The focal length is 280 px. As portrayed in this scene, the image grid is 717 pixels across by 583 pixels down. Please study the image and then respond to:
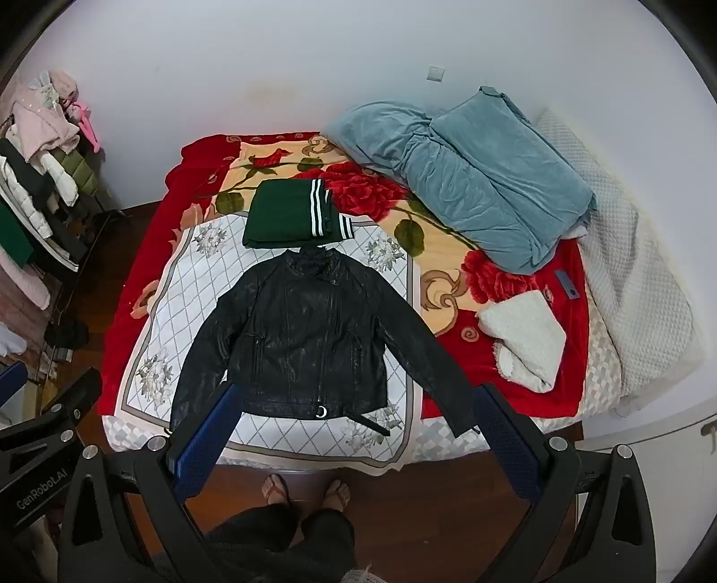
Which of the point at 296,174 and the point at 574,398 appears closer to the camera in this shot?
the point at 574,398

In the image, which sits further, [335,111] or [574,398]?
[335,111]

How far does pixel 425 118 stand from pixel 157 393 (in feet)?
4.626

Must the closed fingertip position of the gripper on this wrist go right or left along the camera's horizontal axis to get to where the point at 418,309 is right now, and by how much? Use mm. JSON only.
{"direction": "right", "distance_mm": 179}

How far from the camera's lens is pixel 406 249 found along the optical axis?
942 millimetres

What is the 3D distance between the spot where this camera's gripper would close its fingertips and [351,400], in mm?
554

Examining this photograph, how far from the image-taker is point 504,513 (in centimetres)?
87.8

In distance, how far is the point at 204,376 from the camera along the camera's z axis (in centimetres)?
62.8

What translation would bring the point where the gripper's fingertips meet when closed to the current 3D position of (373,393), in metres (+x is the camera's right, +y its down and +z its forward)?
(0.034, 0.192, 0.532)

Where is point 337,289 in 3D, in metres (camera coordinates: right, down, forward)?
(-0.065, -0.036, 0.802)

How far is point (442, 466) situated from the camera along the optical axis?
3.227ft

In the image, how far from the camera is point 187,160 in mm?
1091

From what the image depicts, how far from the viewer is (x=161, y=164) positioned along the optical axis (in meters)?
1.236

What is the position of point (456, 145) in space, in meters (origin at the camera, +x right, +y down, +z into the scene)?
(0.394, -0.632, 0.926)

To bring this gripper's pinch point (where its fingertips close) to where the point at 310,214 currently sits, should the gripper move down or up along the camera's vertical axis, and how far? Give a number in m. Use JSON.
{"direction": "up", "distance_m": 0.325}

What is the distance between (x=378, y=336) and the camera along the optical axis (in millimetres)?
754

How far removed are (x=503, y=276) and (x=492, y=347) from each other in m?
0.306

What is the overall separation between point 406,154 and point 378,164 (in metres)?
0.139

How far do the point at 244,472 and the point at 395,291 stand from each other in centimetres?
91.7

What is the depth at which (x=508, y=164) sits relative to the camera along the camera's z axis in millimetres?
870

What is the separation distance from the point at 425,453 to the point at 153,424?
75.5 cm

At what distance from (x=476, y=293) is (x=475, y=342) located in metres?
0.184

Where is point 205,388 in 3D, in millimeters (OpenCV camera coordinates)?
(-404, 227, 616)

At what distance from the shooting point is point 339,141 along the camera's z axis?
1.068 m

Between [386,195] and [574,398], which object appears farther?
[386,195]
